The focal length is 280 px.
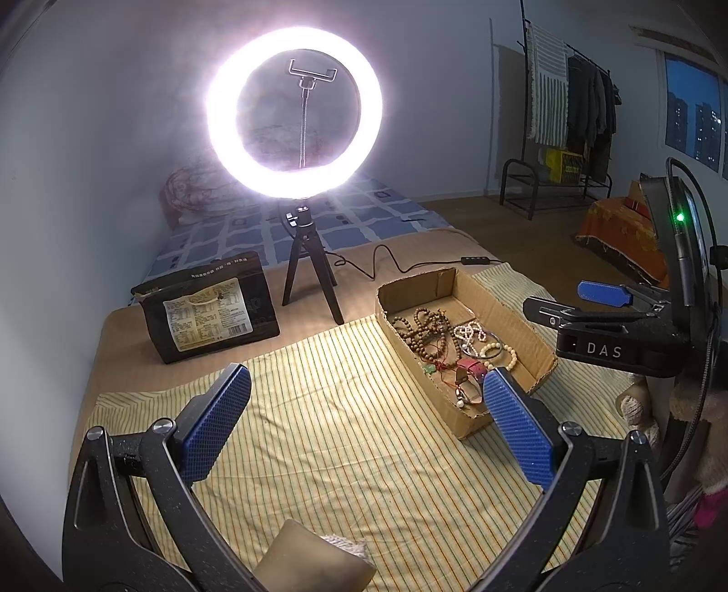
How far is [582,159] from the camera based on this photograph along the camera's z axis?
1622mm

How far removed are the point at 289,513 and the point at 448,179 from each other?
2.111 meters

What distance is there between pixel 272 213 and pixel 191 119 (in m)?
0.786

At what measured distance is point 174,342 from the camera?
39.2 cm

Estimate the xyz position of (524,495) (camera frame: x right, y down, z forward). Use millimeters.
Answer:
(181, 236, 214)

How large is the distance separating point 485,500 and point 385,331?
28.5 cm

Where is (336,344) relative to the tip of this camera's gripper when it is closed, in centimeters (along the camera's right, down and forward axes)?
(-4.4, 5.4, 30.3)

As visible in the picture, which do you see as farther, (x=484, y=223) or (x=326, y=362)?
(x=484, y=223)

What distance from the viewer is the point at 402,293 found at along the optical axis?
1.548ft

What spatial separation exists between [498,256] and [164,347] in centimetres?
137.2

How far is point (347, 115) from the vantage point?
367 millimetres

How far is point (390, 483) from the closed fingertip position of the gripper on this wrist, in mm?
221

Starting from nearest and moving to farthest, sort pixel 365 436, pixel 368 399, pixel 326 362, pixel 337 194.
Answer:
pixel 365 436 < pixel 368 399 < pixel 326 362 < pixel 337 194

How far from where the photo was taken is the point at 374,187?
121.9 cm

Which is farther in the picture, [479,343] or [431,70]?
[431,70]

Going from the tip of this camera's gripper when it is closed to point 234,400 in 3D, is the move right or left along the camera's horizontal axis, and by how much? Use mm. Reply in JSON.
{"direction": "left", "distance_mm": 47}

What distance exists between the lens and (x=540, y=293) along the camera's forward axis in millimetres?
502

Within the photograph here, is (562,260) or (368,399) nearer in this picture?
(368,399)

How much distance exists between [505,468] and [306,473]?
23.1 cm

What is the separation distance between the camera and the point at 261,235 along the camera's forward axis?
834mm

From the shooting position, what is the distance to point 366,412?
33.2cm

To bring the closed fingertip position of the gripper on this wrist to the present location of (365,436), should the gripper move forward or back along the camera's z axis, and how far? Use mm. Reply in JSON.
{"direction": "forward", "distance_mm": 175}

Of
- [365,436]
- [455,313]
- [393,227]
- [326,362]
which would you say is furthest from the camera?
[393,227]

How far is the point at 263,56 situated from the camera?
24.7 centimetres

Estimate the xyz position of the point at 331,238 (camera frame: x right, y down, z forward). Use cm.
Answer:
(-9.3, -13.8, 78.2)

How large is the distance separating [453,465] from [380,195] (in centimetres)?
104.0

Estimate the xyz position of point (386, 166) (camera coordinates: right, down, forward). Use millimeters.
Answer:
(142, -793, 1722)
